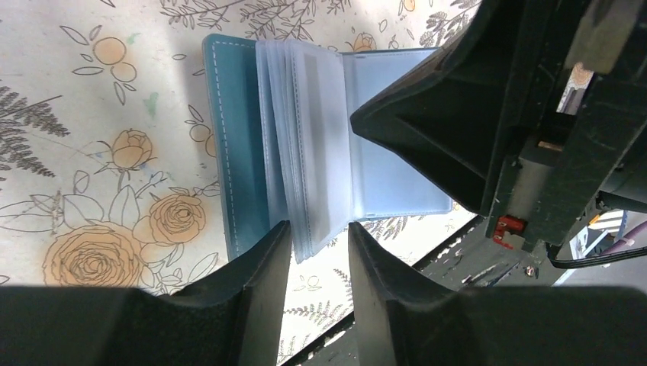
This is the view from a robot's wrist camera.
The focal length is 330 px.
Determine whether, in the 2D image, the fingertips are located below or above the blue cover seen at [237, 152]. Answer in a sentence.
In the 2D image, the fingertips are below the blue cover seen at [237, 152].
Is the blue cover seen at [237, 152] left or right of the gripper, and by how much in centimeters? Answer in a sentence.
That's 3.5 centimetres left.
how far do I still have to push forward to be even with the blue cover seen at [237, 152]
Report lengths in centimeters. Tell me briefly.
1.9 centimetres ahead.
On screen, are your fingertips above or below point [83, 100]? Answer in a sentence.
The fingertips appear below point [83, 100] in the image.
